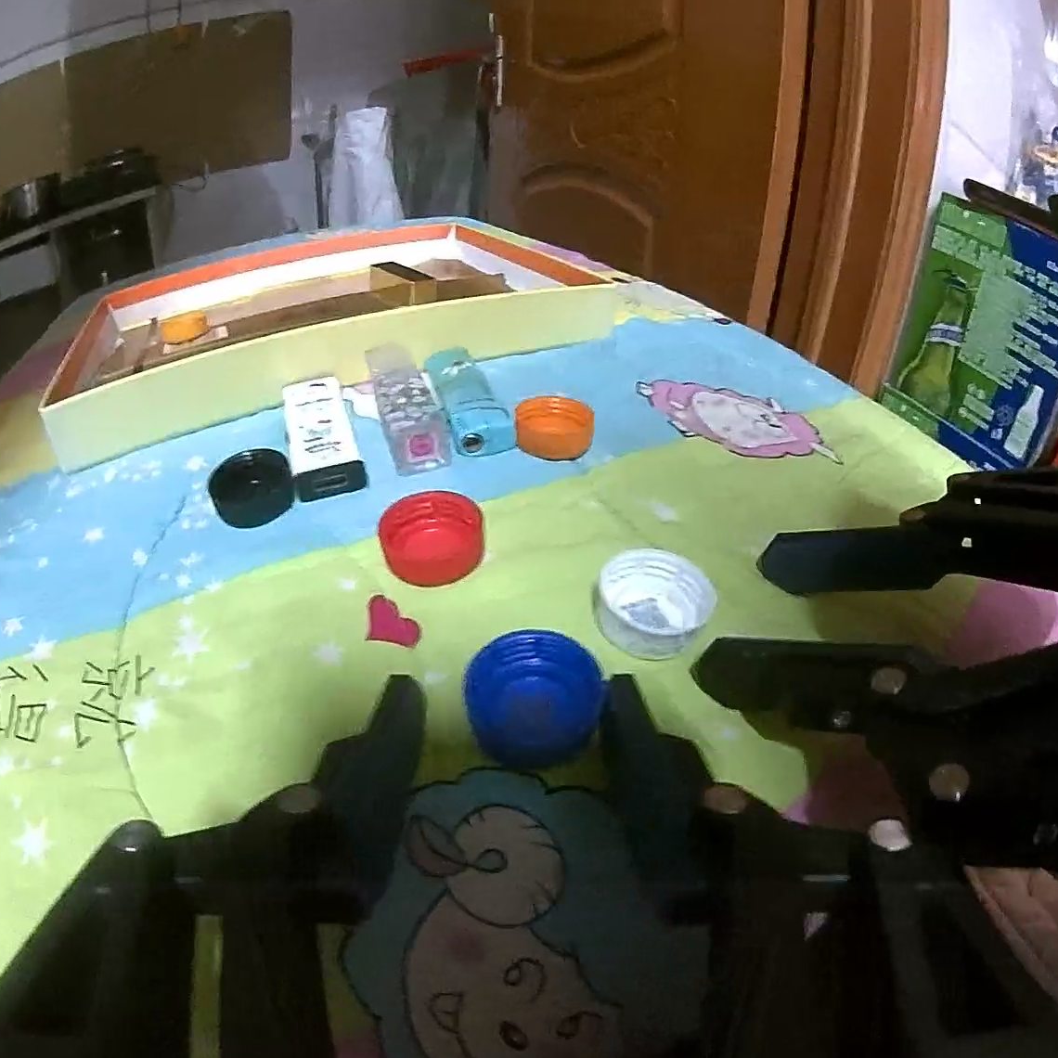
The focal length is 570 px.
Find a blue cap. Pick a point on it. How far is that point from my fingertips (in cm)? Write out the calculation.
Where the fingertips would meet: at (512, 691), depth ≈ 13.1 cm
Blue cap: at (535, 698), depth ≈ 12.2 cm
Ahead = object depth - fingertip depth = 12.2 - 13.1 = -0.9 cm
Right of the fingertips ≈ 0.5 cm
Down from the fingertips ≈ -0.1 cm
Total distance = √(ahead² + right² + down²) = √((-0.9)² + 0.5² + (-0.1)²) = 1.0 cm
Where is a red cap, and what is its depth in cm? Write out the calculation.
Pixel: (431, 537)
Opposite edges: (379, 539), (484, 539)
Size in the image = 484 - 379 = 105 px
Real size ≈ 3.0 cm
Distance from the camera = focal length · real size / size in the image = 570 · 3.0 / 105 = 16.3 cm
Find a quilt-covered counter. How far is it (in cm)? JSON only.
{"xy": [58, 656], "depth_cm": 12.4}
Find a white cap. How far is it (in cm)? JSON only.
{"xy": [653, 602], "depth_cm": 14.7}
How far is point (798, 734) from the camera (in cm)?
12.2
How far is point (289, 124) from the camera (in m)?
1.609
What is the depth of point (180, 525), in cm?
17.2
